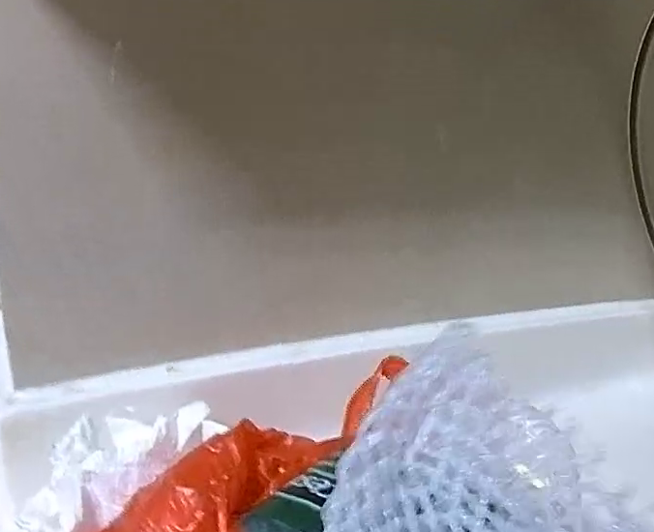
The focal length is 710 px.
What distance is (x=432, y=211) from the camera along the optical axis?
1.315ft

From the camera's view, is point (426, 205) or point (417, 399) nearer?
point (417, 399)

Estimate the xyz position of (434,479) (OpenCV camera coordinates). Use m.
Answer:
(0.024, 0.047, 0.154)

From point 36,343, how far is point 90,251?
5.0cm

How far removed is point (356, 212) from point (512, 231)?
0.350 ft

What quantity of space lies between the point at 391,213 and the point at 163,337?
13.6cm

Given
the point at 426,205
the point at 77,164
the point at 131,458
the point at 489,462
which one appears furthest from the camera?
the point at 426,205

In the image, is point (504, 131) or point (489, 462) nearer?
point (489, 462)

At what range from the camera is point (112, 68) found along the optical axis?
0.313 meters

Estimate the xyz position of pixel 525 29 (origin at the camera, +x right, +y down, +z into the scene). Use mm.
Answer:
(113, -144, 402)

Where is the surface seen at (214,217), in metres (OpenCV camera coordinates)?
(-0.054, -0.025, 0.349)

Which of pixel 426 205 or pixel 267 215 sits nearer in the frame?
pixel 267 215

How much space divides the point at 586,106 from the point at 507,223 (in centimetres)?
9.6

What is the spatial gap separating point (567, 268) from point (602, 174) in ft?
0.222

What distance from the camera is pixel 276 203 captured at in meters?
0.360

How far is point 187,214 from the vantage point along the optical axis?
34.2cm

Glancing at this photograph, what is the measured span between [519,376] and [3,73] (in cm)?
33.6

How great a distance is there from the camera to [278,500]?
22.5 cm

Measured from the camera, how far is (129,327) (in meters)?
0.339

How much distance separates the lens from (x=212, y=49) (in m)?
0.330

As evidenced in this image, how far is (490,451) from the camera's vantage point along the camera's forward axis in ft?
0.535

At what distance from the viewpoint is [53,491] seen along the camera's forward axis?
273 mm

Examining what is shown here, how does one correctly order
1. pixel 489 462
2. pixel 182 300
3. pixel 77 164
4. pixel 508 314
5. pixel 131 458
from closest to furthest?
pixel 489 462
pixel 131 458
pixel 77 164
pixel 182 300
pixel 508 314
